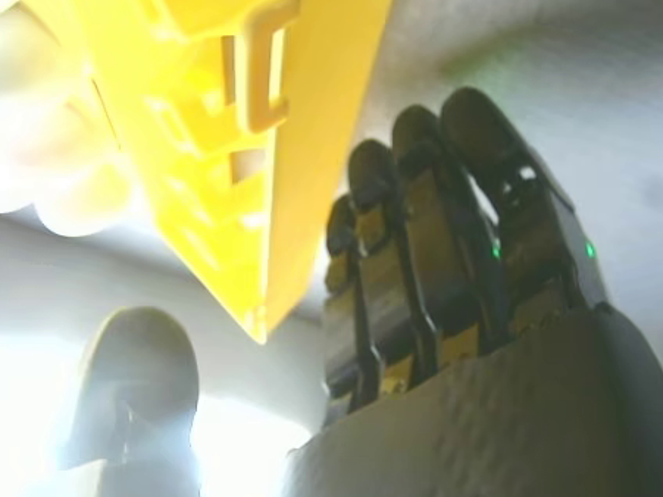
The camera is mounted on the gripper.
nearest pick (pixel (155, 252), pixel (137, 61)) = pixel (137, 61)
distance camera to pixel (30, 100) = 18.0 centimetres
depth order pixel (557, 141) vs pixel (110, 212) - farther = pixel (110, 212)
pixel (651, 180) depth estimate = 17.2 centimetres
pixel (155, 252) ↔ pixel (110, 212) distance = 16.1 centimetres
range to pixel (180, 100) = 15.1 centimetres
true distance pixel (30, 100) to pixel (137, 61) = 3.9 centimetres
